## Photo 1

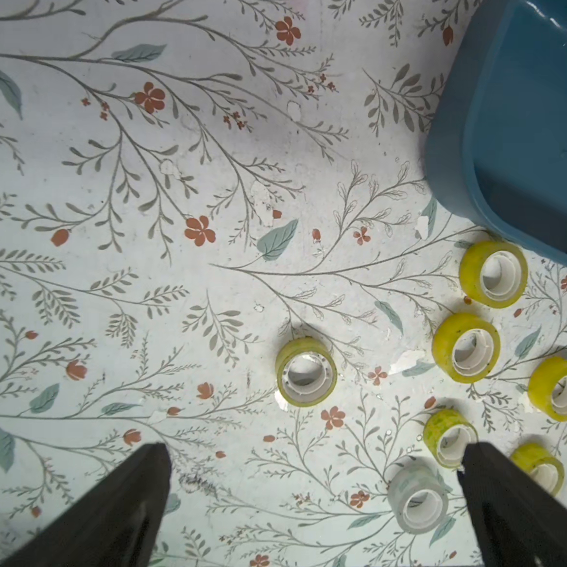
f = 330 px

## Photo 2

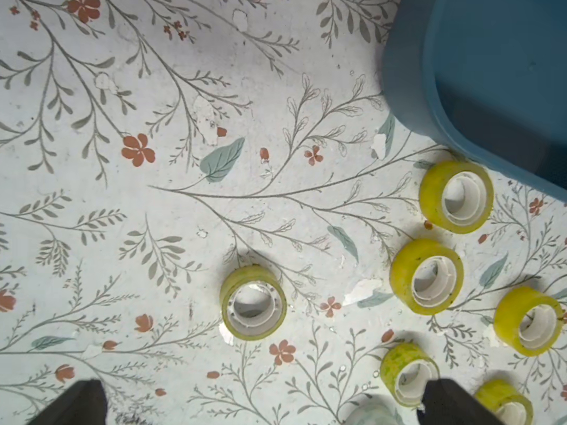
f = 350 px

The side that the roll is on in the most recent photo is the right.
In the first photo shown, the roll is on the right.
